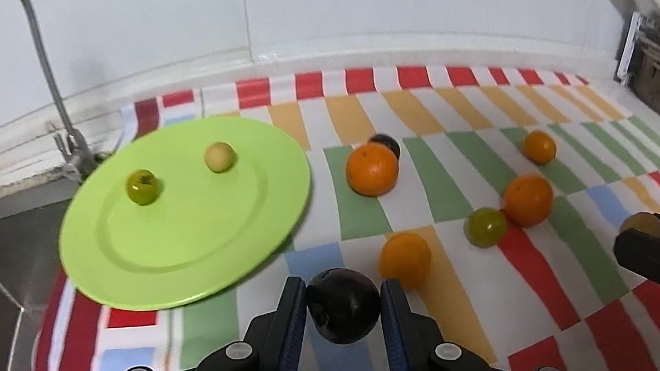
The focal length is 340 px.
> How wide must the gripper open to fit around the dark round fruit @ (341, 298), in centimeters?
The dark round fruit @ (341, 298) is approximately 2.5 cm in width.
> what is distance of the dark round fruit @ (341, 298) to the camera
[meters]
The dark round fruit @ (341, 298) lies at roughly 0.115 m from the camera.
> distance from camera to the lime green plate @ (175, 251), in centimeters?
The lime green plate @ (175, 251) has a depth from the camera of 22.3 cm.
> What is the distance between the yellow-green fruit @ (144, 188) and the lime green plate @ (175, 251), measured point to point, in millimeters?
Straight-line distance, the yellow-green fruit @ (144, 188) to the lime green plate @ (175, 251): 67 mm.
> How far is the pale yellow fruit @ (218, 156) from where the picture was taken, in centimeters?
Looking through the camera, the pale yellow fruit @ (218, 156) is about 27.6 cm away.
